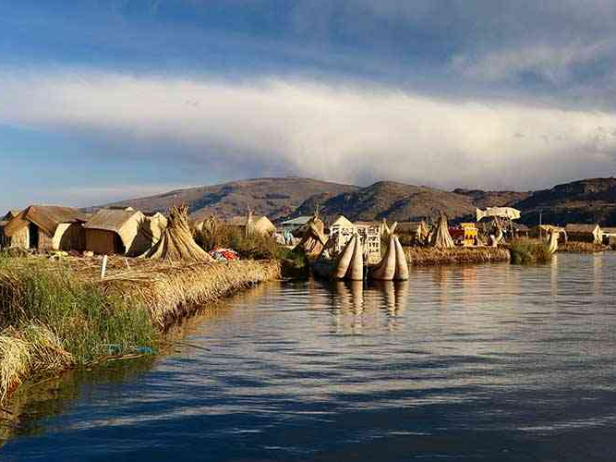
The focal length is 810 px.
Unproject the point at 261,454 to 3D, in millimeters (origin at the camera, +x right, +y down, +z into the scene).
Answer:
(-528, 2555, 9241)

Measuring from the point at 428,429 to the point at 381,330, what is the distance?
30.9ft

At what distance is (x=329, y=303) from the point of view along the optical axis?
2646cm

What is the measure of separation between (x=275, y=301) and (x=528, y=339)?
1027 centimetres

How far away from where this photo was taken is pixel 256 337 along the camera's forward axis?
1800 cm

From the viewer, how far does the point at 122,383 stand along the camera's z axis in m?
12.6

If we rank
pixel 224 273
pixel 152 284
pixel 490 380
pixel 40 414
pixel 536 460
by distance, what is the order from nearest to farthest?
1. pixel 536 460
2. pixel 40 414
3. pixel 490 380
4. pixel 152 284
5. pixel 224 273

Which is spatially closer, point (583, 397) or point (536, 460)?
point (536, 460)

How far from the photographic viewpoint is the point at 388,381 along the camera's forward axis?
13.2 m

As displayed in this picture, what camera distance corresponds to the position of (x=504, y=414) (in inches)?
432

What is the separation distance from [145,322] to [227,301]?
10.5m

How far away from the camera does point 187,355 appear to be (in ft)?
50.5

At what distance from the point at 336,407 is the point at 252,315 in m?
11.1

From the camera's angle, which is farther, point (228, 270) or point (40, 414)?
point (228, 270)

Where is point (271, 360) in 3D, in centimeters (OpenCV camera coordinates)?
(-67, 242, 1501)

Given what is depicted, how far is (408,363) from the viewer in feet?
48.6

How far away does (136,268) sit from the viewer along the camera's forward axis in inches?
889

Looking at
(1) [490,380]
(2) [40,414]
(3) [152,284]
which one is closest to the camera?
(2) [40,414]

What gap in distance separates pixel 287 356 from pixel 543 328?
780 centimetres

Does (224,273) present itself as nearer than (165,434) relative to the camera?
No

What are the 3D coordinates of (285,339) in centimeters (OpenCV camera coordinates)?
(-49, 240, 1783)

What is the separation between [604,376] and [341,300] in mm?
14473

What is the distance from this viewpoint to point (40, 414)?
10.6 m
